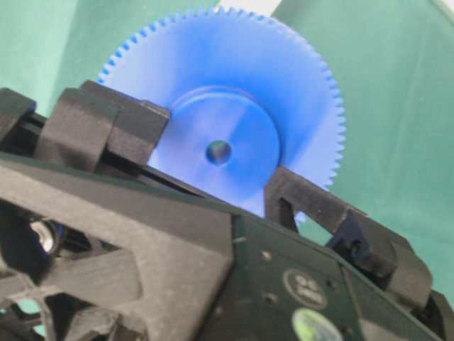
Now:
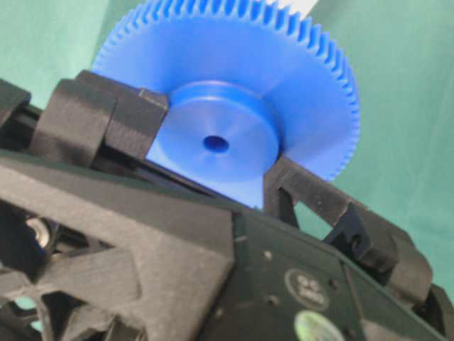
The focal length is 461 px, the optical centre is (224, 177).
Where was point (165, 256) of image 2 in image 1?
moved
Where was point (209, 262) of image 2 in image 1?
moved
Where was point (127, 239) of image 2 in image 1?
moved
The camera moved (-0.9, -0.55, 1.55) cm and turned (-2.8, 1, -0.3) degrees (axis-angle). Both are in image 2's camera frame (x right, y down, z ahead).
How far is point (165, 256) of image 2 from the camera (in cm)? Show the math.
Match in image 1: it moved, so can't triangulate
Depth by eye ≈ 9.0 cm
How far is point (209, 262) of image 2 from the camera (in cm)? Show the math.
Match in image 1: it moved, so can't triangulate
Depth by eye ≈ 8.9 cm
